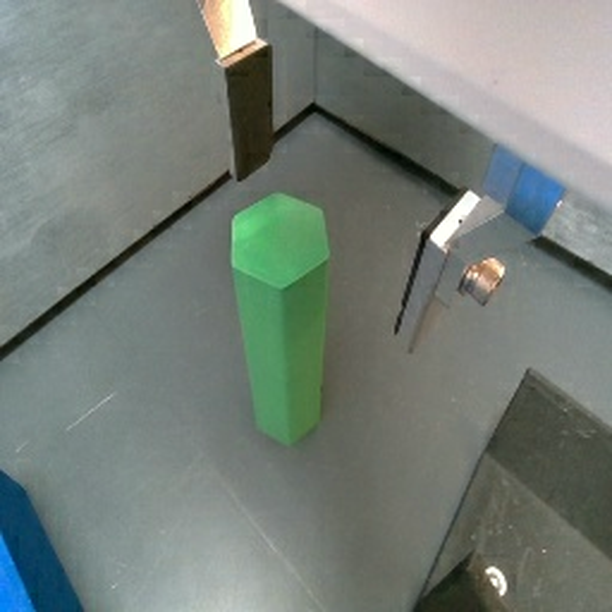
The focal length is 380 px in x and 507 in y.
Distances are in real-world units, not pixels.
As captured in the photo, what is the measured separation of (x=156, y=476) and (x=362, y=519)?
11.0 cm

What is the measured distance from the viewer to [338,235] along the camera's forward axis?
291 millimetres

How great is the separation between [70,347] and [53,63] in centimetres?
14.5

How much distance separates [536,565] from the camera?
0.567 ft

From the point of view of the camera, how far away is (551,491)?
185 mm

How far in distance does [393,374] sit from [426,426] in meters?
0.031

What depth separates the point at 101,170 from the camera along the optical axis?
0.870ft

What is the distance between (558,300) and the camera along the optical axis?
0.850ft

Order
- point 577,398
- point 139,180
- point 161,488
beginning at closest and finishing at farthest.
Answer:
point 161,488
point 577,398
point 139,180

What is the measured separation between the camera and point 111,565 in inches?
7.06

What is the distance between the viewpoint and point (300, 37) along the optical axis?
0.363 metres

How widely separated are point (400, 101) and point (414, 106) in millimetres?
14

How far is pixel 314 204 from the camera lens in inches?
12.20

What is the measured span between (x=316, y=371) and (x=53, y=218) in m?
0.198

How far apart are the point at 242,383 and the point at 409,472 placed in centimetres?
10.3

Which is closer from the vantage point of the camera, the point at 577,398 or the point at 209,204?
the point at 577,398

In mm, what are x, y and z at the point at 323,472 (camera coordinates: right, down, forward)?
(14, 66, 201)

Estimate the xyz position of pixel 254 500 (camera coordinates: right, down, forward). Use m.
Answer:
(-0.023, 0.075, 0.194)

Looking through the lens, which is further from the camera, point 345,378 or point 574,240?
point 574,240

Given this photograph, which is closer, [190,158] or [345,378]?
[345,378]

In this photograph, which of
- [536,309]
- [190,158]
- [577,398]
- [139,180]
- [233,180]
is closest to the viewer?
[577,398]

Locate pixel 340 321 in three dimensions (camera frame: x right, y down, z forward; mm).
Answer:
(28, 7, 251)

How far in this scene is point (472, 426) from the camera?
214mm
